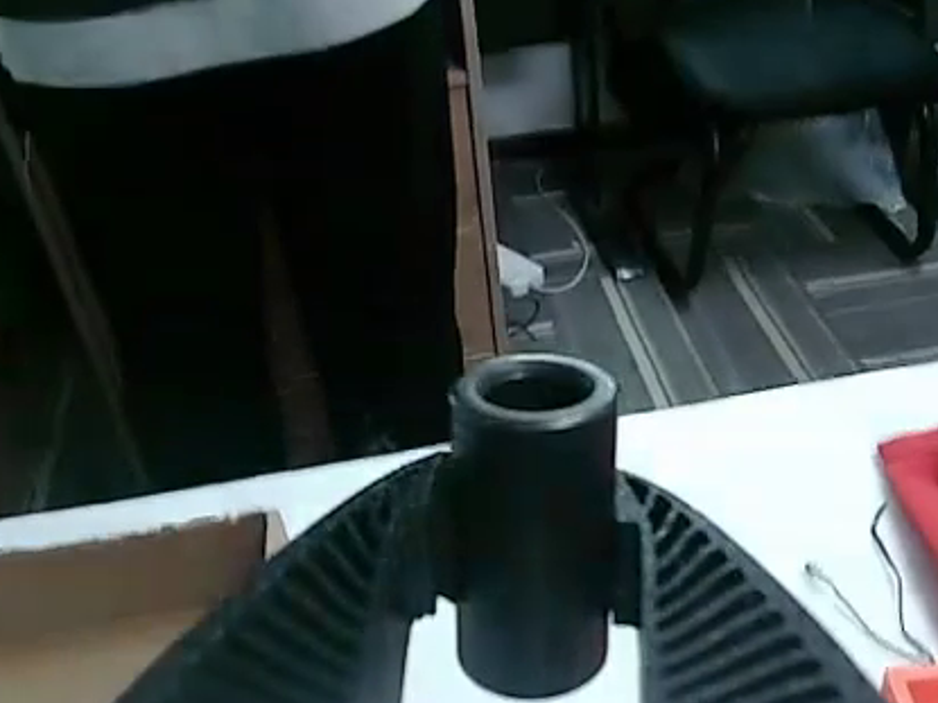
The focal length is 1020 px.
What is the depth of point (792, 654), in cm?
9.8
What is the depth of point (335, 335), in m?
1.003
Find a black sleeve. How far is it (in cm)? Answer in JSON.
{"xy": [534, 455], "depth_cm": 12.7}
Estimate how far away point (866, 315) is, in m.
1.619
